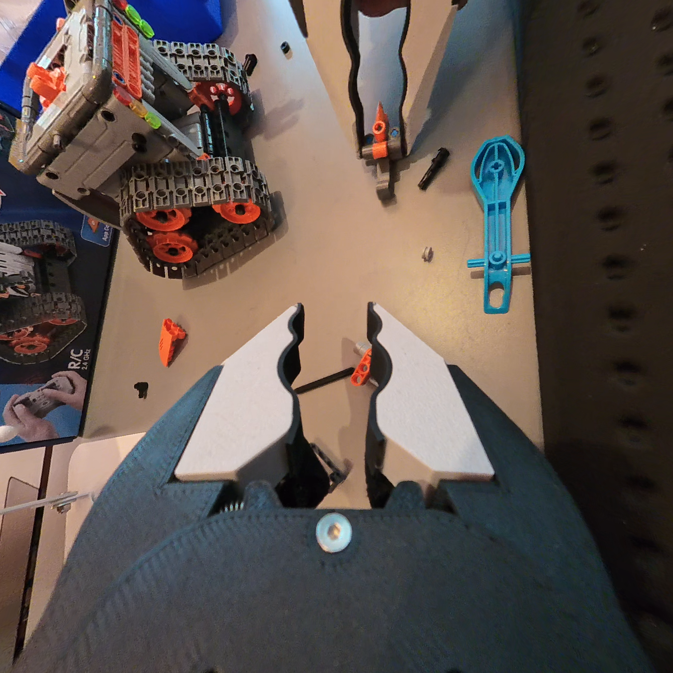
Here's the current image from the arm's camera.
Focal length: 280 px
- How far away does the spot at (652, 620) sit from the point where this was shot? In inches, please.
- 3.9 in.
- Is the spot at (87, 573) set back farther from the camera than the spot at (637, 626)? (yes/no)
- No.
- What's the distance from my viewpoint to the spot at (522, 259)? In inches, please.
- 5.5 in.
